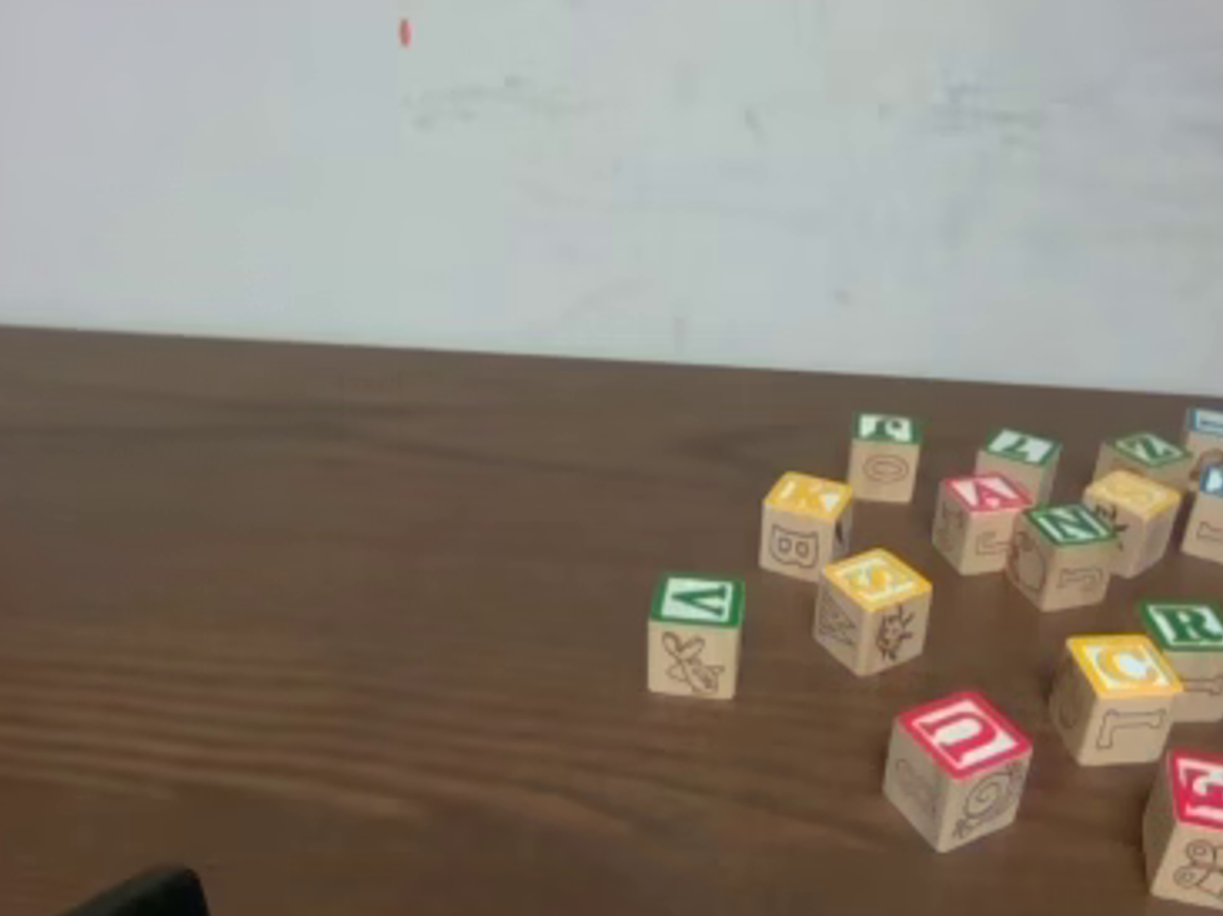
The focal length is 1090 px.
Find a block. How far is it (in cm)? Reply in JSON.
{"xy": [960, 750], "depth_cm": 31.2}
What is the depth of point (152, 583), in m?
0.417
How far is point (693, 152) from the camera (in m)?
0.550
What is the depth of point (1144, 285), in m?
0.572
